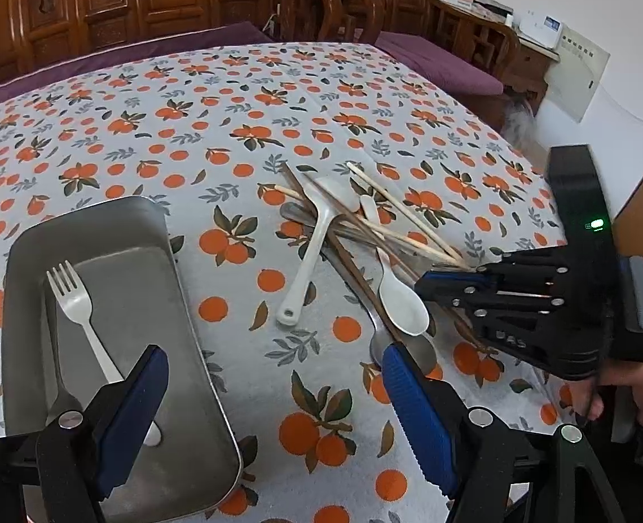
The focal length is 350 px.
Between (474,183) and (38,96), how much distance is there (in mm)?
727

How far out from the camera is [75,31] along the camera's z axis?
0.779 meters

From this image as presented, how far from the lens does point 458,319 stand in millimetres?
268

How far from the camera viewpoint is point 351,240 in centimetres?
30.1

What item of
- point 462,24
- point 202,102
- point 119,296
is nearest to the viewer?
point 119,296

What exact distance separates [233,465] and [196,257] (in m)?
0.160

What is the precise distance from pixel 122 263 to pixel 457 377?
27.3cm

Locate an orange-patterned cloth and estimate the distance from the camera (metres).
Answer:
(220, 110), 0.413 metres

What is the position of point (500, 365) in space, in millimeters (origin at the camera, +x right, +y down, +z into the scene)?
(147, 83, 246)

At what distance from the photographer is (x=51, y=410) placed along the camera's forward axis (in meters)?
0.161

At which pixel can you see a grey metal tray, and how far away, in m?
(141, 225), 0.236 m

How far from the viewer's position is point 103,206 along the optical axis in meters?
0.213

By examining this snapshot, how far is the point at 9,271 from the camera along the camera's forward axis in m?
0.163

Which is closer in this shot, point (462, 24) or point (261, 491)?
point (261, 491)

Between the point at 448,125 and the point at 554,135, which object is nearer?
the point at 448,125

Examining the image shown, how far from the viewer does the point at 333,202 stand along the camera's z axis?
0.296 meters

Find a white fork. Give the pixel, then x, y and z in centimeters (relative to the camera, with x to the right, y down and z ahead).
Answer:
(79, 315), at (-17.3, 4.0, 20.4)

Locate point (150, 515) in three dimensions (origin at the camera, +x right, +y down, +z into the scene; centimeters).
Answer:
(-9.3, 14.9, 14.3)

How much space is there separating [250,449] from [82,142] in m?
0.400

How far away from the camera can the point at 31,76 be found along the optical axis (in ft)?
2.360
